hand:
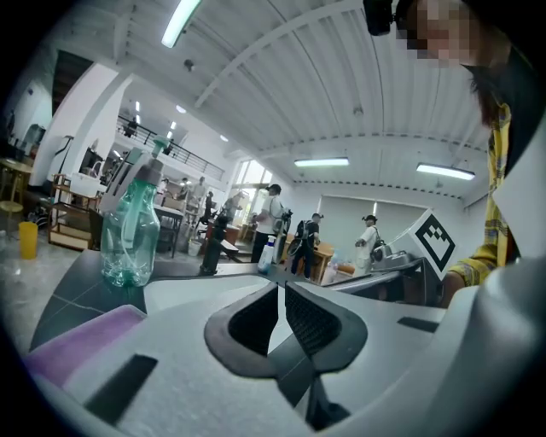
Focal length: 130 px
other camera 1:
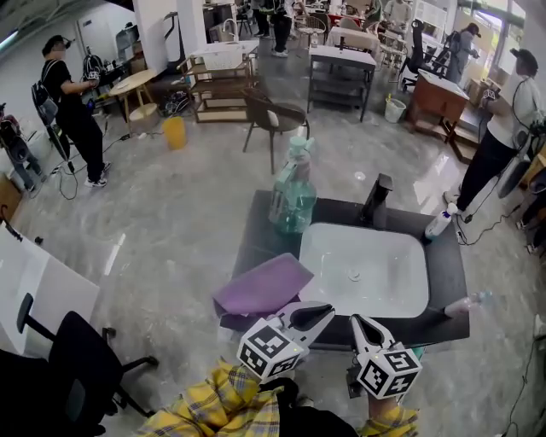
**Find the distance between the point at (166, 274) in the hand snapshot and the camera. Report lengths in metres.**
0.3 m

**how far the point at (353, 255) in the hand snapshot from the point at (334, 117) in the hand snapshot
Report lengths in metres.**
3.5 m

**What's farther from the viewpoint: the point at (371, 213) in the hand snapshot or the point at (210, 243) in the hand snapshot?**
the point at (371, 213) in the hand snapshot

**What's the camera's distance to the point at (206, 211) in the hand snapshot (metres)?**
3.0 m

